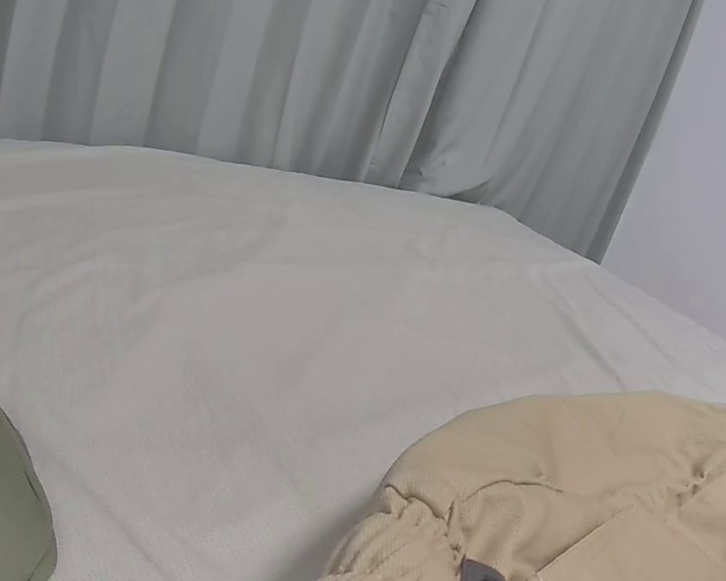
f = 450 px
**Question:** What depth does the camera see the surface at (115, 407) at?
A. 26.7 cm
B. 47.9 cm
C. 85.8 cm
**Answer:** A. 26.7 cm

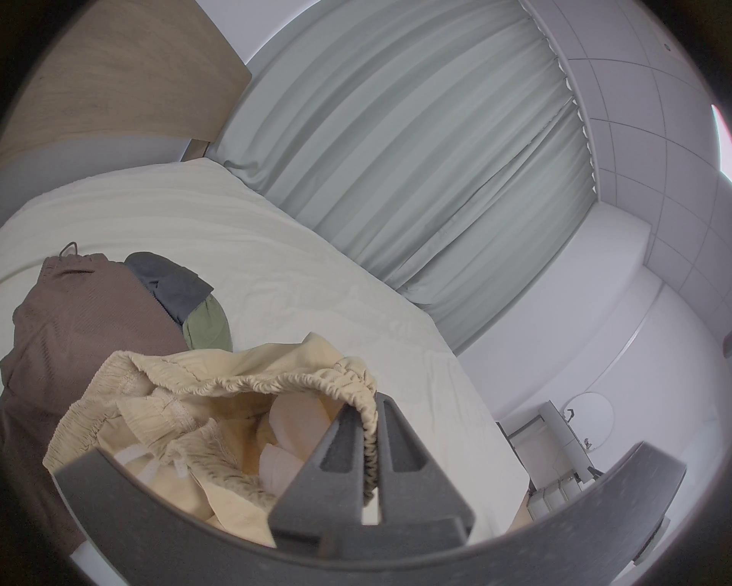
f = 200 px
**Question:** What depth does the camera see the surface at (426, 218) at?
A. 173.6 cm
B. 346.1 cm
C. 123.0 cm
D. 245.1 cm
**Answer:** C. 123.0 cm

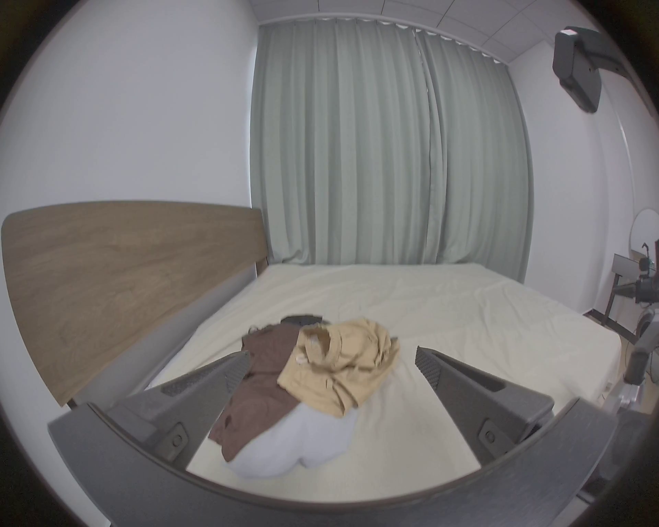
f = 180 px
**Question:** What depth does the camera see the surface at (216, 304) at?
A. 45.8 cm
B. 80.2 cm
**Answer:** B. 80.2 cm

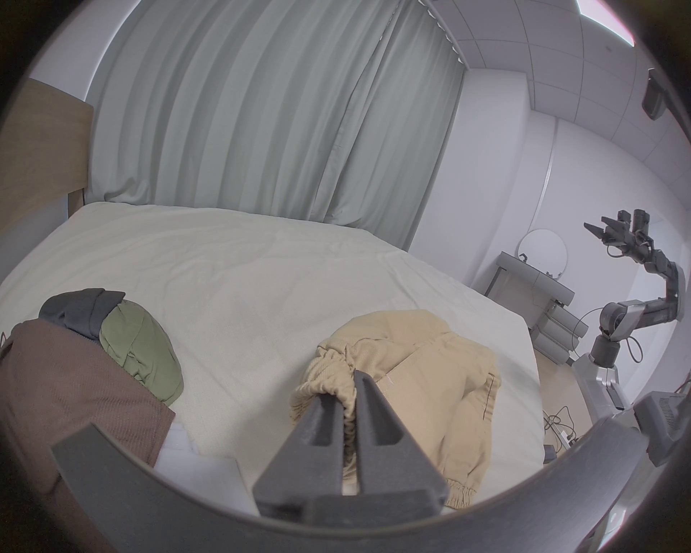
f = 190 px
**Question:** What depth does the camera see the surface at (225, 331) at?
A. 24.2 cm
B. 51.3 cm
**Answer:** A. 24.2 cm

